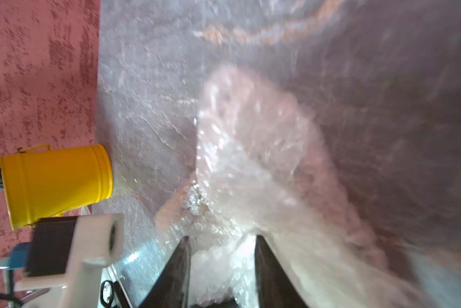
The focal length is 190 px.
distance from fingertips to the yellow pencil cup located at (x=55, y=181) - 11.2 in
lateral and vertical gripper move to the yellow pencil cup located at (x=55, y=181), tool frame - left 9.2 in, then down 2.8 in
